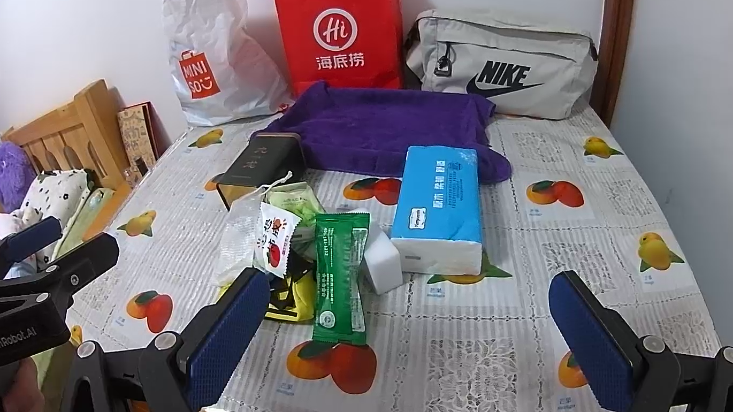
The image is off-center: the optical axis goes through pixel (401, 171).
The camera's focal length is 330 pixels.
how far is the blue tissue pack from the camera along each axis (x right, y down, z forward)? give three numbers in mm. (26, 42, 320)
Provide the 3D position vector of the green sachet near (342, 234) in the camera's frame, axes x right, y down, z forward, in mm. (-64, 54, 305)
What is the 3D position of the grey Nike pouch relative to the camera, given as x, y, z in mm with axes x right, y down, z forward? (221, -198, 547)
